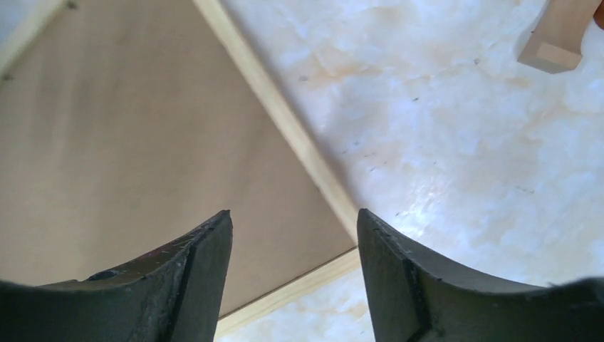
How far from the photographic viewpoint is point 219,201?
0.908 feet

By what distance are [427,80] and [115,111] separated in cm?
26.8

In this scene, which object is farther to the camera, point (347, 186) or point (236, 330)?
point (236, 330)

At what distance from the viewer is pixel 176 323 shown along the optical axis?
0.079 metres

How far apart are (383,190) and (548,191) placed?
0.117 metres

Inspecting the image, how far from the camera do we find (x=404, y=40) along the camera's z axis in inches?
8.69

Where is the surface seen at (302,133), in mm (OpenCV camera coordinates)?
(0, -32, 247)

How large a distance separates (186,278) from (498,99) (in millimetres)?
231

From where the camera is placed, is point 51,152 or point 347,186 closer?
point 347,186

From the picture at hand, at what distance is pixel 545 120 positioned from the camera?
8.39 inches

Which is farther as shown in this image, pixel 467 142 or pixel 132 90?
pixel 132 90

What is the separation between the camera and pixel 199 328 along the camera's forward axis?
97 millimetres

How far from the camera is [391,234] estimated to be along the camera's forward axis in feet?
0.362

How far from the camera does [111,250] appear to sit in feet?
1.028

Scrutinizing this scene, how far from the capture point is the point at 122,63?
0.269 m

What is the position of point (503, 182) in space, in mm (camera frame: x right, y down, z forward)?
(150, 7, 227)

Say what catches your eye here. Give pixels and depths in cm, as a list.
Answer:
- small wooden block (556, 36): 19.6 cm
- corner rail (285, 128): 25.0 cm

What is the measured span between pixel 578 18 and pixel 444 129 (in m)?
0.100
